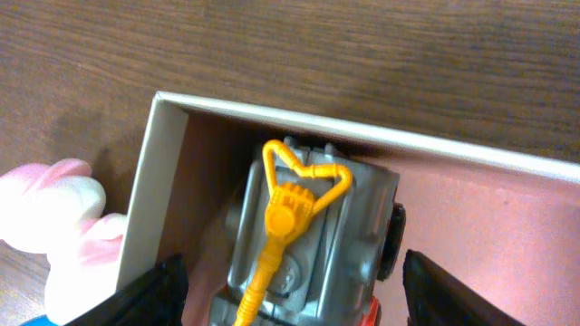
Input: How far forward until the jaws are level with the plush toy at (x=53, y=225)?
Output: around 6.2 centimeters
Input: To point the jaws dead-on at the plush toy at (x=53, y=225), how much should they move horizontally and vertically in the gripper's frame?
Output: 13.3 centimeters to the left, 3.0 centimeters down
